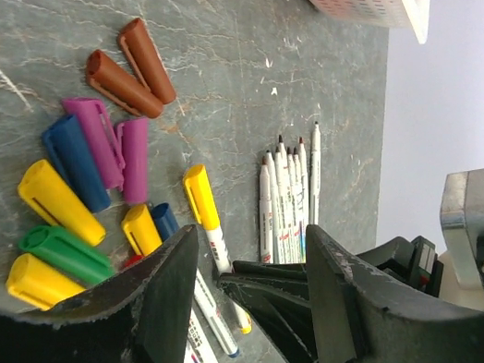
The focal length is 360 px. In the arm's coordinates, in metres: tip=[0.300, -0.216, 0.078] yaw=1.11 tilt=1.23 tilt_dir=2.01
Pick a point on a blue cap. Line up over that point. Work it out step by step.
Blue cap: at (64, 141)
Going straight down, the gripper lands at: (147, 222)
Error right in the image ≈ -0.041 m
Error up in the image ≈ 0.038 m
Image right, in the arm's axes = (cos(yaw), sin(yaw)) = (cos(1.11), sin(1.11)) = (0.445, 0.896)
Image up, in the arm's axes = (-sin(yaw), cos(yaw)) = (-0.896, 0.445)
Move = error right × image right + error up × image up = -0.041 × (0.445, 0.896) + 0.038 × (-0.896, 0.445) = (-0.052, -0.020) m
Goal = tip + move = (0.300, -0.216) + (-0.052, -0.020) = (0.248, -0.236) m
Length of the move = √((-0.052)² + (-0.020)²) = 0.056 m
Lined up already (within 0.02 m)? 0.056 ≥ 0.02, so no
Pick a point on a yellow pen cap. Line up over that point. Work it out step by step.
Yellow pen cap: at (43, 190)
Going straight down, the gripper lands at: (147, 222)
Error right in the image ≈ -0.050 m
Error up in the image ≈ 0.018 m
Image right, in the arm's axes = (cos(yaw), sin(yaw)) = (cos(1.11), sin(1.11)) = (0.445, 0.896)
Image up, in the arm's axes = (-sin(yaw), cos(yaw)) = (-0.896, 0.445)
Move = error right × image right + error up × image up = -0.050 × (0.445, 0.896) + 0.018 × (-0.896, 0.445) = (-0.038, -0.037) m
Goal = tip + move = (0.300, -0.216) + (-0.038, -0.037) = (0.262, -0.253) m
Length of the move = √((-0.038)² + (-0.037)²) = 0.053 m
Lined up already (within 0.02 m)? 0.053 ≥ 0.02, so no
